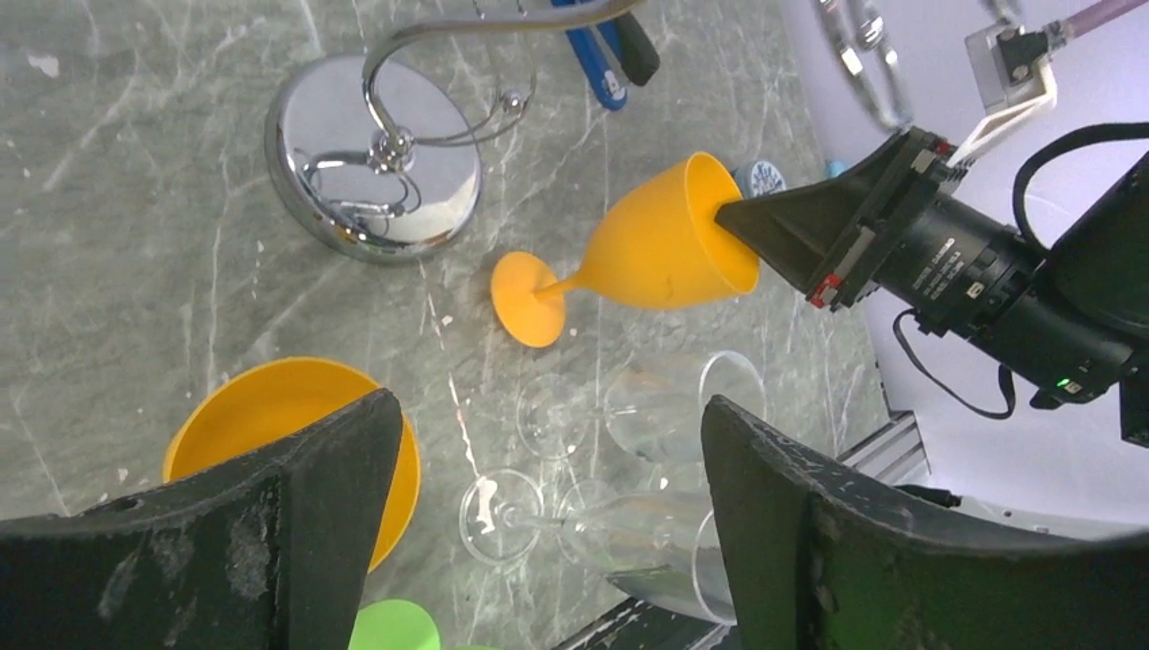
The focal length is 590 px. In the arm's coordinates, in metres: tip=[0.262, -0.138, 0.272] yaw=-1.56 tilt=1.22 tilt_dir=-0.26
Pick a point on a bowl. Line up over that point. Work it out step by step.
Bowl: at (293, 389)
Spot straight below the gripper: (309, 438)
Error right in the picture ≈ -0.038 m
Error up in the picture ≈ 0.011 m
Picture right, in the arm's axes = (cos(yaw), sin(yaw)) = (cos(-1.56), sin(-1.56)) = (0.011, -1.000)
Picture up, in the arm's axes = (-sin(yaw), cos(yaw)) = (1.000, 0.011)
Move = error right × picture right + error up × picture up = -0.038 × (0.011, -1.000) + 0.011 × (1.000, 0.011) = (0.011, 0.038) m
Goal = tip + move = (0.262, -0.138) + (0.011, 0.038) = (0.273, -0.100) m
Distance to move = √(0.011² + 0.038²) = 0.040 m
Lined up to begin with (within 0.02 m)? 0.040 ≥ 0.02, so no
